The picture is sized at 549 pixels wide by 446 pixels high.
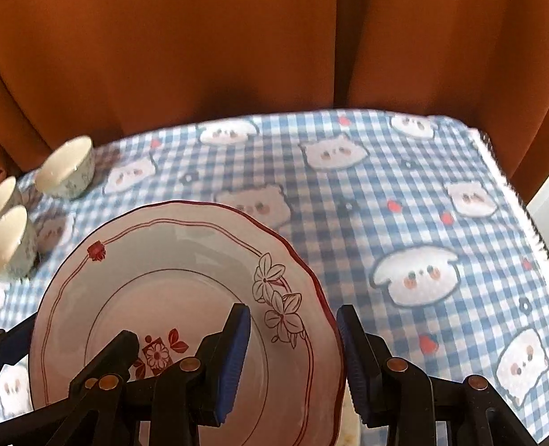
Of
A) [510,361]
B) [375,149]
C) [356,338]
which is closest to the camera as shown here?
[356,338]

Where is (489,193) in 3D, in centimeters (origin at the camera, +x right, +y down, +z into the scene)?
(35.6, -5.6, 35.6)

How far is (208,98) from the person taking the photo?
0.441 m

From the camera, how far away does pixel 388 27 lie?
33.2 cm

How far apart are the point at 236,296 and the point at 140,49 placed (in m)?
0.422

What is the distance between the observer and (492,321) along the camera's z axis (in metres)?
0.234

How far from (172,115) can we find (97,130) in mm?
170

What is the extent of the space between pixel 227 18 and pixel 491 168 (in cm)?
51.1

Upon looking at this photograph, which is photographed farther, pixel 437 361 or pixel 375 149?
pixel 375 149

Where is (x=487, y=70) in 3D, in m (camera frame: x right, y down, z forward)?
(0.414, -0.319, 0.363)

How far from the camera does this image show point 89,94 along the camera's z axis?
0.380 m

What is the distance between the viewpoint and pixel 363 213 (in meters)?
0.338

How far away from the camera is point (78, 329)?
0.129 m

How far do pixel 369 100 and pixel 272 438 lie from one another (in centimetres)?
51.7

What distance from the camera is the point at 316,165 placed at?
396mm

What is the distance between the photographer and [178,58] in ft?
1.203

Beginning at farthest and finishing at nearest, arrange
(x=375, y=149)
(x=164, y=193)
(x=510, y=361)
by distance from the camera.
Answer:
(x=375, y=149), (x=164, y=193), (x=510, y=361)

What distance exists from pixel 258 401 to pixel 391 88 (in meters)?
0.515

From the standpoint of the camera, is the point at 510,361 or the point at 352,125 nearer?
the point at 510,361

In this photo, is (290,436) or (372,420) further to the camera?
(290,436)

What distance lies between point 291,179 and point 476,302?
29.3 centimetres

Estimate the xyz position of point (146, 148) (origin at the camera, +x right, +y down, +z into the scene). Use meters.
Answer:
(-0.235, -0.139, 0.456)

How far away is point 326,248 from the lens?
31.0cm
